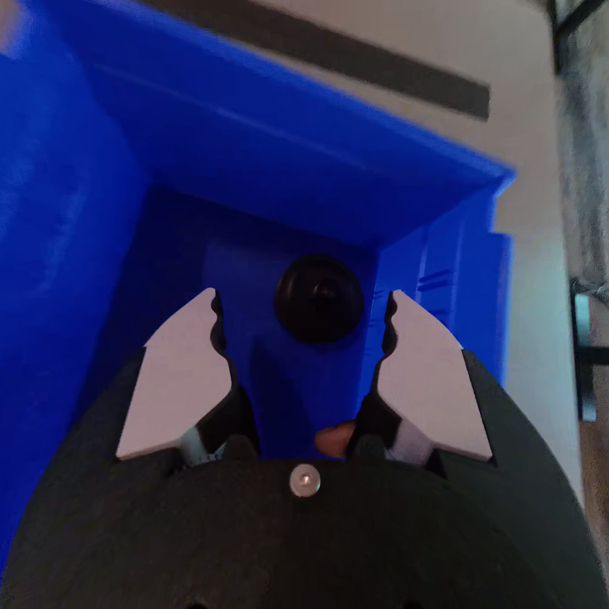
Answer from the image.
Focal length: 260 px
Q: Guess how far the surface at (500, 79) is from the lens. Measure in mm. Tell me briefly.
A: 285 mm or so.
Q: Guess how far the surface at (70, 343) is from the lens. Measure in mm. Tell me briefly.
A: 141 mm or so.
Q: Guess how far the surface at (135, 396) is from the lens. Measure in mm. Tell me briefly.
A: 70 mm or so.
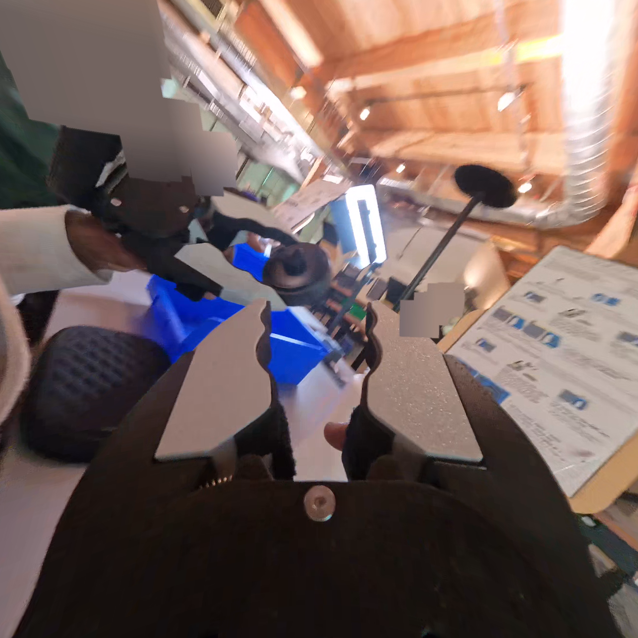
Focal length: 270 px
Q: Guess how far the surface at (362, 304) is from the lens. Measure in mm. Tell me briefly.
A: 2873 mm or so.
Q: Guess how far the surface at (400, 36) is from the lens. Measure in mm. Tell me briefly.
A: 2897 mm or so.
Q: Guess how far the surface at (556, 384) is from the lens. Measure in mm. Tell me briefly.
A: 477 mm or so.
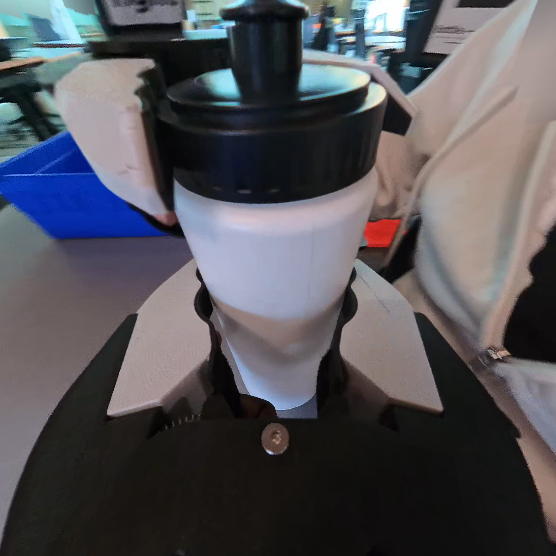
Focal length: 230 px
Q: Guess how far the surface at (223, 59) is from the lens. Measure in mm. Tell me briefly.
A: 111 mm or so.
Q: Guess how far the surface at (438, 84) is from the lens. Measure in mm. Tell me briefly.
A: 238 mm or so.
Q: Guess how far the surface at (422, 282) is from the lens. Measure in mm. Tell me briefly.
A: 245 mm or so.
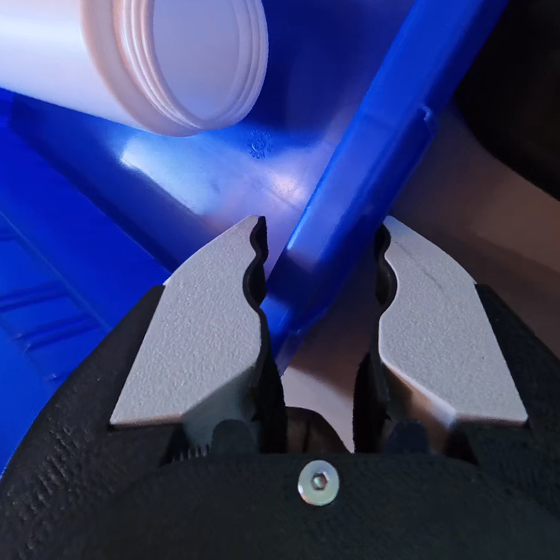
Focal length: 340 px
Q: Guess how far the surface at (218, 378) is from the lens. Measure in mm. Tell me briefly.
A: 73 mm or so.
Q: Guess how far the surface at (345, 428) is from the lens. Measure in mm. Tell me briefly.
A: 167 mm or so.
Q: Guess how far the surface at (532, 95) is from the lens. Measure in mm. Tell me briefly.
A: 89 mm or so.
